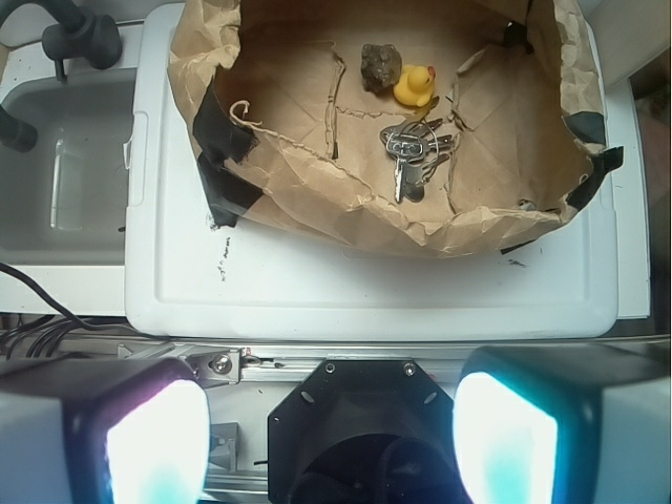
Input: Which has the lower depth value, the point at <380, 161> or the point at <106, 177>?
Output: the point at <380, 161>
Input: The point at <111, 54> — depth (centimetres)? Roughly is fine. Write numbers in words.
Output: thirty centimetres
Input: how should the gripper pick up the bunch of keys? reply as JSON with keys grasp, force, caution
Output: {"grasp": "pinch the ring or one key from above", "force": "firm", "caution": "avoid snagging the brown paper"}
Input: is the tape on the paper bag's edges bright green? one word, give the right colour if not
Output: Black
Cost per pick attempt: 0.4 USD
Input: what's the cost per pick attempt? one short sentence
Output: Each pick attempt costs 0.4 USD.
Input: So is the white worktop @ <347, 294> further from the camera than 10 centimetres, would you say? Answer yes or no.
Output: yes
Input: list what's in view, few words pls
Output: paper-lined bin, keys, rubber duck, brown lump, sink, faucet, white lid, cables
